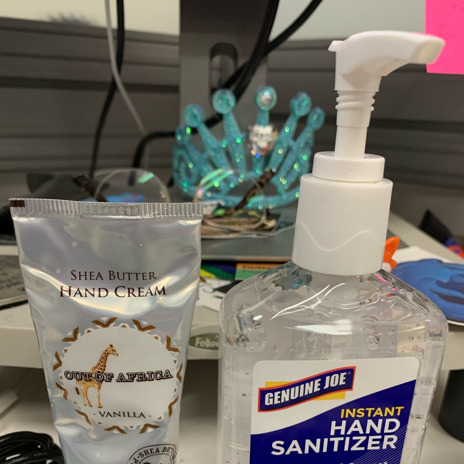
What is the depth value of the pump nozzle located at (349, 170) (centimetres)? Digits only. 22
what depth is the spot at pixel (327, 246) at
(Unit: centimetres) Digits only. 23
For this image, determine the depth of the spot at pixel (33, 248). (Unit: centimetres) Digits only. 21
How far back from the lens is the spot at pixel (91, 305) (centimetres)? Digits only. 22
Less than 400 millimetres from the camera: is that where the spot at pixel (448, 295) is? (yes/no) Yes.
